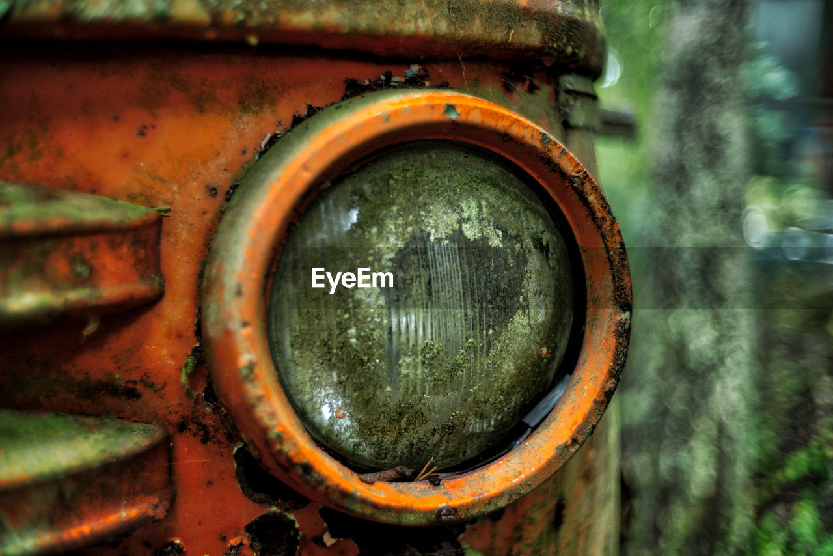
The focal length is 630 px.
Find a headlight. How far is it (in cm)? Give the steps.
Position in the image: (423, 323)
Edge pixels: (313, 497), (520, 116)
Span in pixels = sqrt((520 - 313)**2 + (497 - 116)**2) = 434 px
Actual span ~ 21.1 cm
Depth = focal length * actual span / span in pixels = 630 * 21.1 / 434 = 30.6 cm
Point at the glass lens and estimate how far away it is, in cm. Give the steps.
Position in the image: (419, 308)
Edge pixels: (351, 463), (489, 156)
Span in pixels = sqrt((489 - 351)**2 + (463 - 156)**2) = 337 px
Actual span ~ 16.7 cm
Depth = focal length * actual span / span in pixels = 630 * 16.7 / 337 = 31.2 cm
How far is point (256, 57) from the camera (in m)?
0.294
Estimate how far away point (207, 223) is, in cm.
29.4
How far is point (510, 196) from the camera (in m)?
0.331
